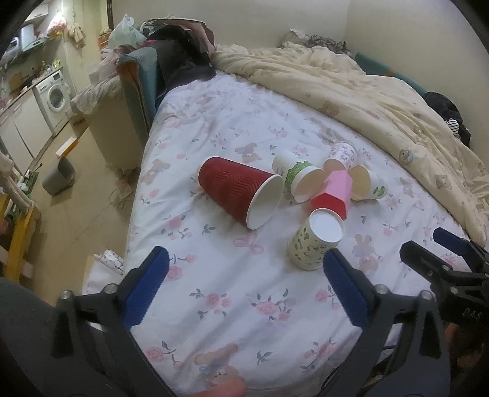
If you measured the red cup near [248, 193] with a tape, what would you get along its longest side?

Somewhere around 13.5 centimeters.

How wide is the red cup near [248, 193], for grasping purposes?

I'd say 7.6 centimeters.

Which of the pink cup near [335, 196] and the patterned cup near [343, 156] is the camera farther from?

The patterned cup is further.

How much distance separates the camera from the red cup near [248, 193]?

Maybe 24.1 centimeters.

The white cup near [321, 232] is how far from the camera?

Maybe 21.7 centimeters.

